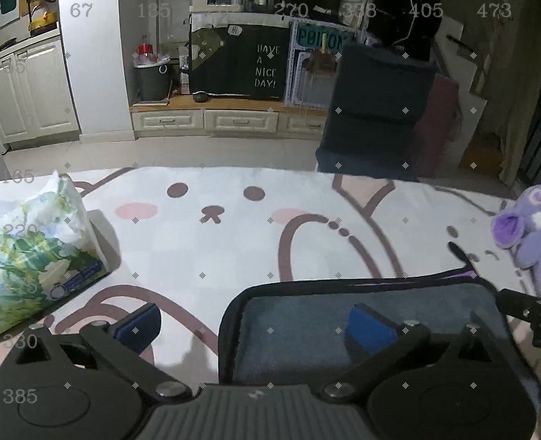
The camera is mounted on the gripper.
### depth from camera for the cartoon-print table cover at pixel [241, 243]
0.27 meters.

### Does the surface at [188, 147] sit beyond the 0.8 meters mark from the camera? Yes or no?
Yes.

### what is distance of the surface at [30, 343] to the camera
0.06 meters.

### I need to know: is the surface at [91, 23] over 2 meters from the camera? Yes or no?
No.

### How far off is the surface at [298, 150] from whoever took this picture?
1.84 meters.

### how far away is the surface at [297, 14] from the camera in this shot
1.52 meters.

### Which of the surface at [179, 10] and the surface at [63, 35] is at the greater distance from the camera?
The surface at [179, 10].

